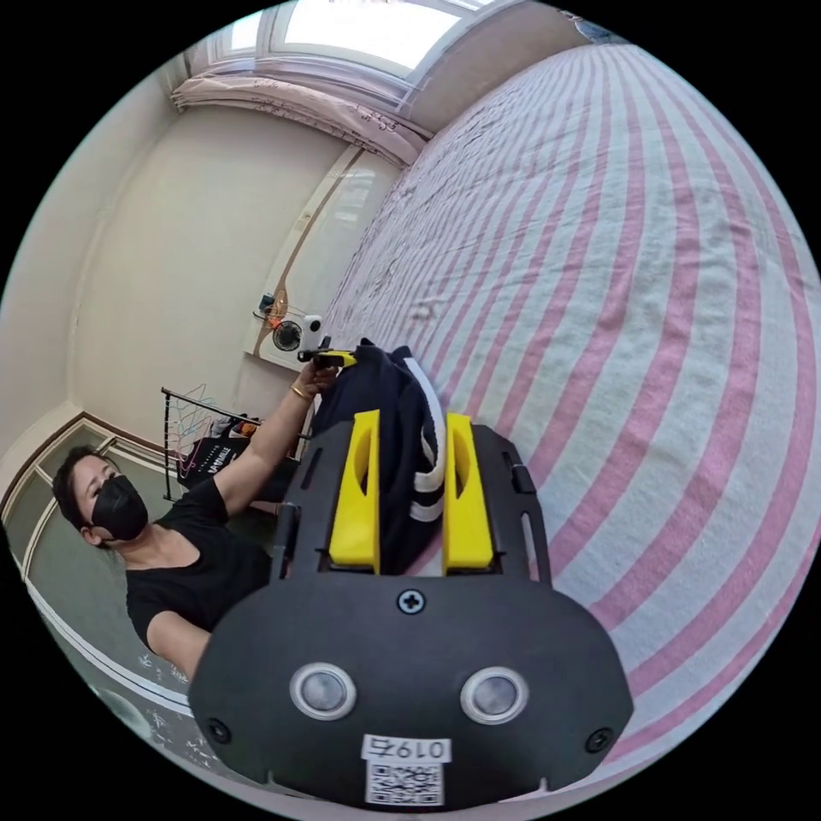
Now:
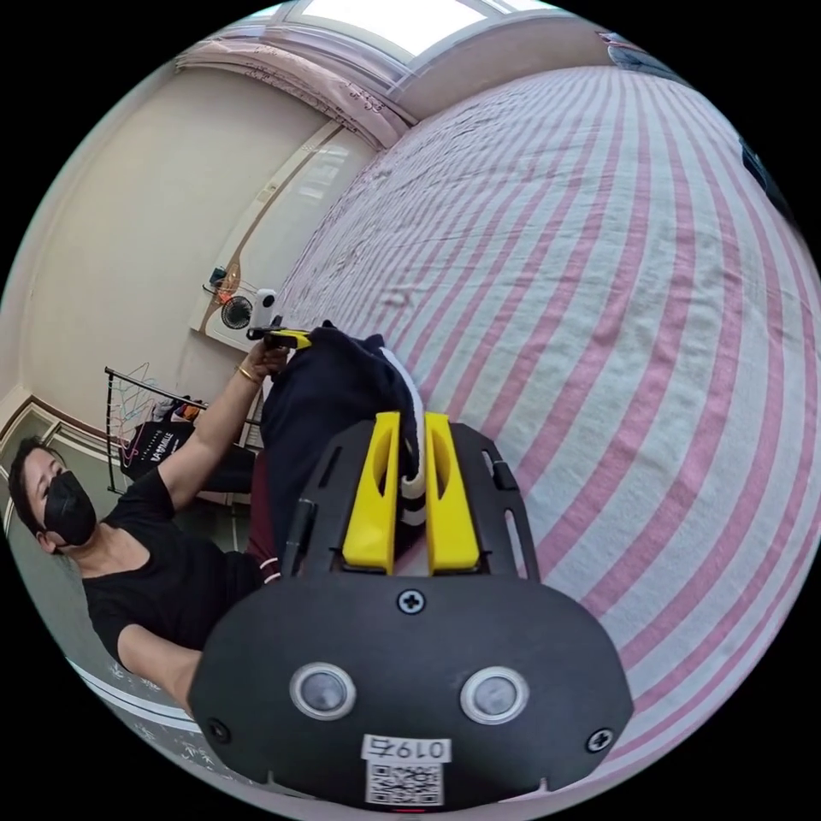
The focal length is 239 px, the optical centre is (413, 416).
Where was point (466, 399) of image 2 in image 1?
[481, 402]
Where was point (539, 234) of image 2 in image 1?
[542, 227]
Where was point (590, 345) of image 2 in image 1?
[596, 331]
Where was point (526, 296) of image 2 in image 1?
[532, 291]
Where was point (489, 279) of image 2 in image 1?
[500, 280]
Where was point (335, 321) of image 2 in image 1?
[373, 338]
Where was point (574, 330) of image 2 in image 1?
[578, 319]
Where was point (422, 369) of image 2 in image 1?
[443, 376]
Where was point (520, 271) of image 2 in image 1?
[526, 268]
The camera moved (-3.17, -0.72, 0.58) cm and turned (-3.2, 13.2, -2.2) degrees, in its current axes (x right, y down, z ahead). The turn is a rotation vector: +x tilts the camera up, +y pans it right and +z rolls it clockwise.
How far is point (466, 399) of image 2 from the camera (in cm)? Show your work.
In image 1: (481, 402)
Lens distortion: small
Corrected for the turn = (481, 402) rotated by (3.2, -13.2, 2.2) degrees = (425, 391)
Shift in x = 425 - 466 = -41 px
Pixels from centre = 425 - 413 = 12 px
Depth = (focal length * move right - pixels from centre * move ahead) / shift = (239 * (-3.17) - 12 * 0.58) / (-41) = (-757.63 - 6.96) / (-41) = -764.59 / (-41) = 18.6 cm
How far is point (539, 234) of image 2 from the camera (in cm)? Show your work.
In image 1: (542, 227)
Lens distortion: too large to triangulate
Depth ~ 16.8 cm
